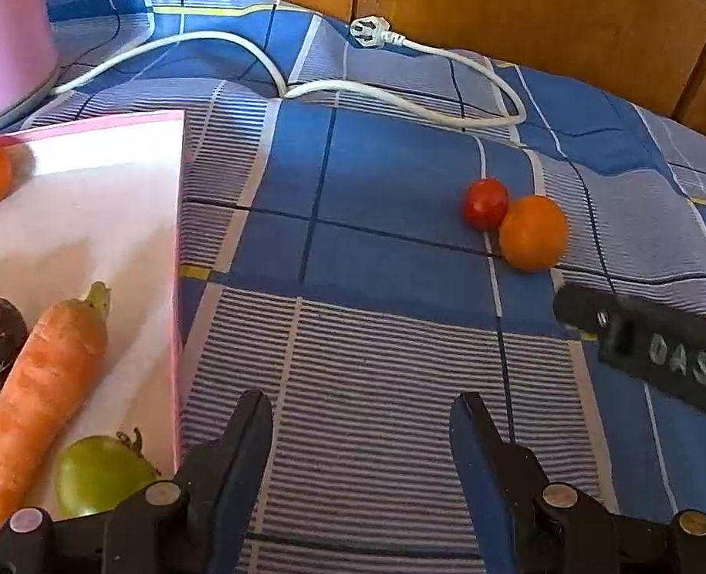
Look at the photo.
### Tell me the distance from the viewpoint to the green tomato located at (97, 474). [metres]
0.114 m

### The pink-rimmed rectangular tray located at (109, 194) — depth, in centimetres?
22.4 cm

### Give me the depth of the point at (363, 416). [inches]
6.8 in

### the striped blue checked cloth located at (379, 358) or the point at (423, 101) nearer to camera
The striped blue checked cloth located at (379, 358)

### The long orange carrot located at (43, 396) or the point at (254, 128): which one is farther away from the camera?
The point at (254, 128)

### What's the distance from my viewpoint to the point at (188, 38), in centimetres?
34.5 cm

